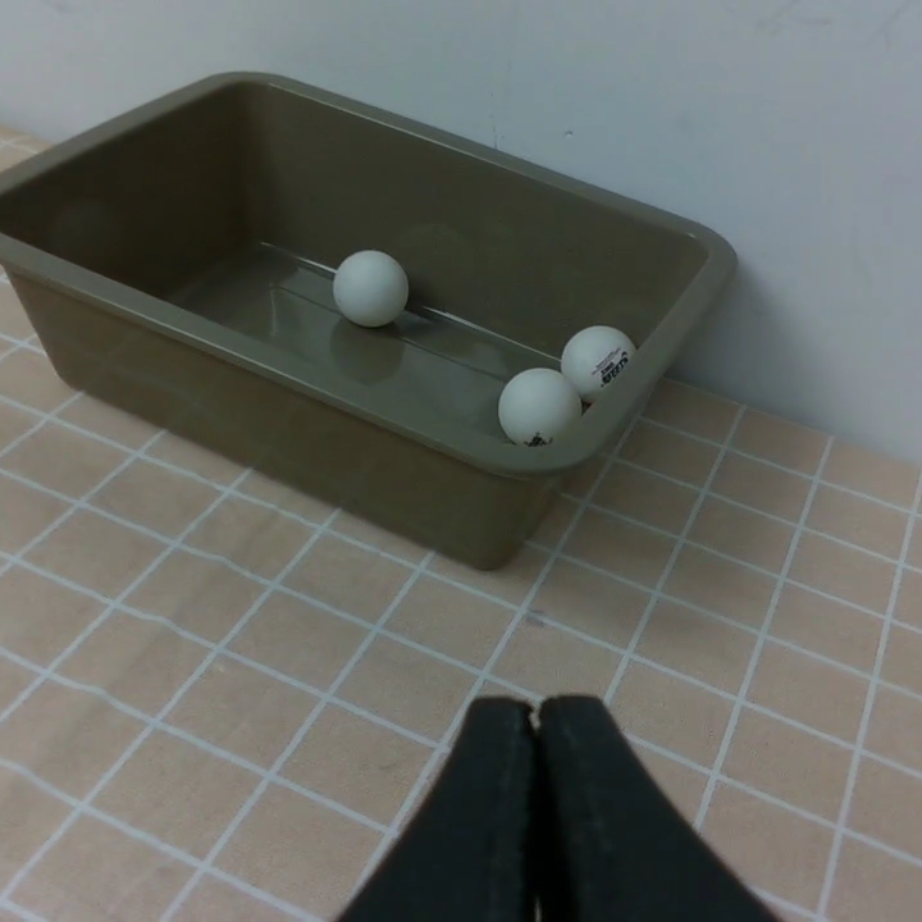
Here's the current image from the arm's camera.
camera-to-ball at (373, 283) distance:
0.605 m
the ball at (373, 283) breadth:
0.039 m
